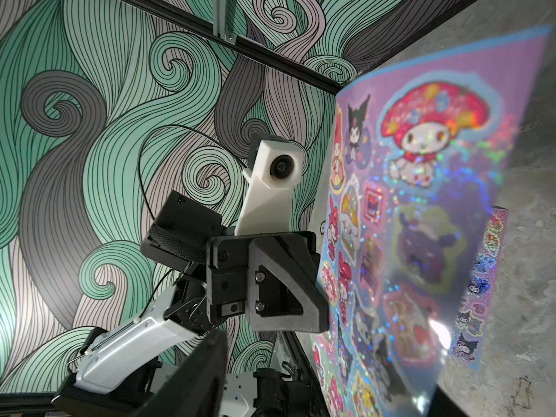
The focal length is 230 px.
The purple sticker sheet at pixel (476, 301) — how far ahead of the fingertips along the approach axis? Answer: Roughly 0.129 m
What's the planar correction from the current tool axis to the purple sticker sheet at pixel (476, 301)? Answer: 0.202 m right / 0.118 m down
